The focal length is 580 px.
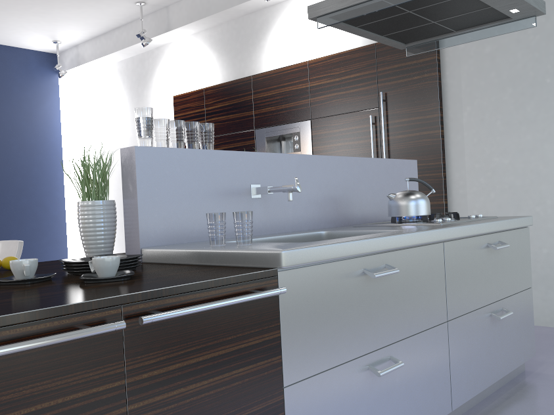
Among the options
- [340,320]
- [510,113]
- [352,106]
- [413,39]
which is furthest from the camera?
[352,106]

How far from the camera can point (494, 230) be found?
9.66ft

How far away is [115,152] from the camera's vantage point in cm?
839

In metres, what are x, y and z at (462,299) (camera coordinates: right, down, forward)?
(0.86, 0.43, 2.70)

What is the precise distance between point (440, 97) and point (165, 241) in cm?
341

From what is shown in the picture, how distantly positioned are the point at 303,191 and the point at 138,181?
99cm

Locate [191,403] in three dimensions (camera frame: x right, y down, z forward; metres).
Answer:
(-0.22, 0.50, 1.50)

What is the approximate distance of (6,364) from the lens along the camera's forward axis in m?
1.16

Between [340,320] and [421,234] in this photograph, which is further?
[421,234]

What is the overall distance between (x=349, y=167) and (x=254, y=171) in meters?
0.77

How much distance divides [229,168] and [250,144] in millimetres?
3925

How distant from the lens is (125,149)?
7.46ft

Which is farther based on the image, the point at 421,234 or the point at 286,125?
the point at 286,125

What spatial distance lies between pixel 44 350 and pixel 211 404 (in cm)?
51

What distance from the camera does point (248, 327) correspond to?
5.45 ft

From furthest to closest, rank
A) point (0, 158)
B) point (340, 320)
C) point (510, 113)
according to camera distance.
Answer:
point (0, 158), point (510, 113), point (340, 320)

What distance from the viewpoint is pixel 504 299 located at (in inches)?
121

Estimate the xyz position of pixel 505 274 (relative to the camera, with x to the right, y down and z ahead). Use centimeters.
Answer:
(121, 36, 309)

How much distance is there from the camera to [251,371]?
1663mm

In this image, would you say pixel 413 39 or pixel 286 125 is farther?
pixel 286 125

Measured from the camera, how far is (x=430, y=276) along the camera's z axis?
2.48 meters

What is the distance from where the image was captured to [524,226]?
3266 mm

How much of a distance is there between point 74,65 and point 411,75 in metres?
5.39
